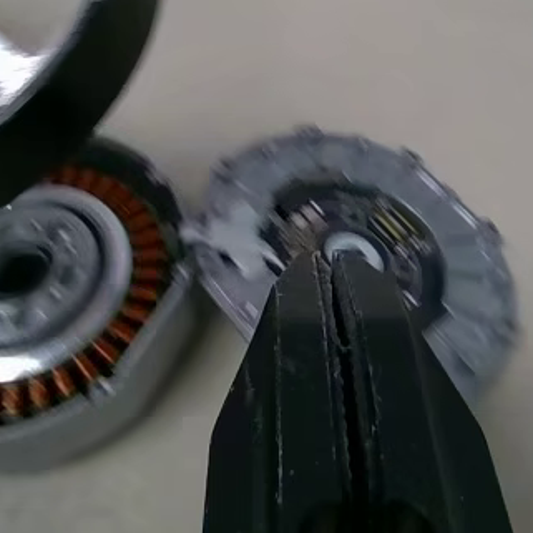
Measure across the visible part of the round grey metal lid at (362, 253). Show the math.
True size ≈ 7.7 cm
Endpoints: (204, 209), (513, 295)
Size in pixels = sqrt((513 - 204)^2 + (295 - 209)^2) = 321 px
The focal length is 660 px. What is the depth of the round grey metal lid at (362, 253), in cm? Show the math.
Depth = focal length * true size / size in pixels = 660 * 7.7 / 321 = 15.8 cm
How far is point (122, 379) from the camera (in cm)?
13.6
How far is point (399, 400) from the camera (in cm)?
6.6
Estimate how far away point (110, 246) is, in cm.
15.7
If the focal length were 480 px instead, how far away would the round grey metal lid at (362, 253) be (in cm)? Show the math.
Depth = focal length * true size / size in pixels = 480 * 7.7 / 321 = 11.5 cm
